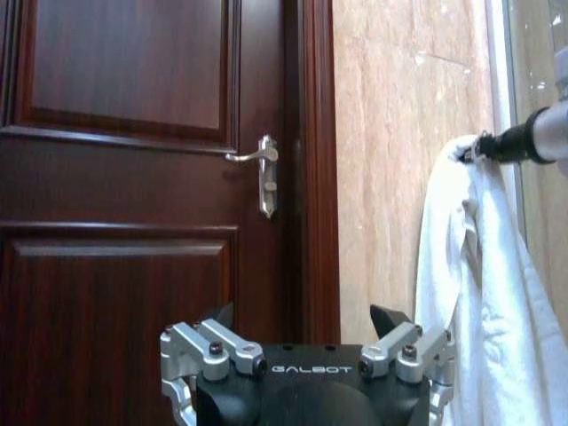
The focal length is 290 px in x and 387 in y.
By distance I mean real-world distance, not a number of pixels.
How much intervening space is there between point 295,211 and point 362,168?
0.168m

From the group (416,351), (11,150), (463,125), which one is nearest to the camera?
(416,351)

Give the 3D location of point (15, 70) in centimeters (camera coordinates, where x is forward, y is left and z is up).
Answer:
(55.6, 52.8, 20.5)

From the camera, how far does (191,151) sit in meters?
0.643

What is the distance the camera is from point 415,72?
73.6 centimetres

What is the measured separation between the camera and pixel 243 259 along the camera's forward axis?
0.654 meters

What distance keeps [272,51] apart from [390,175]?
37.2cm

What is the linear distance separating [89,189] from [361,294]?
0.581 m

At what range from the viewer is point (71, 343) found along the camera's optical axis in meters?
0.541

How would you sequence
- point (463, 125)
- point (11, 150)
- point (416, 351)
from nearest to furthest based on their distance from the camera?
1. point (416, 351)
2. point (11, 150)
3. point (463, 125)

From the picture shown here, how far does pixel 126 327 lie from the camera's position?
1.877 feet

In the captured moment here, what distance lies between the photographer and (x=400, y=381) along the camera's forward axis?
0.423ft

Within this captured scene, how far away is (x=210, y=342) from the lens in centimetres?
15.3

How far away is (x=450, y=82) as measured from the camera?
0.769m

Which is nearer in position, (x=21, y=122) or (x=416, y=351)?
(x=416, y=351)

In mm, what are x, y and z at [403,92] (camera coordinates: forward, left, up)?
(718, -280, 224)

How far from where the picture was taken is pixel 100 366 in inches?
21.78

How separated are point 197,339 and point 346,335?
504 millimetres

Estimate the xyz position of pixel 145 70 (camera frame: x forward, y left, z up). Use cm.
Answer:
(63.3, 31.6, 23.5)

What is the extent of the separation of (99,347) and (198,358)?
54.0cm

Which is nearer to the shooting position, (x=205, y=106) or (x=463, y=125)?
(x=205, y=106)

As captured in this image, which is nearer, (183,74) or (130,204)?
(130,204)

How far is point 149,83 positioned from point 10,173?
28.2 centimetres
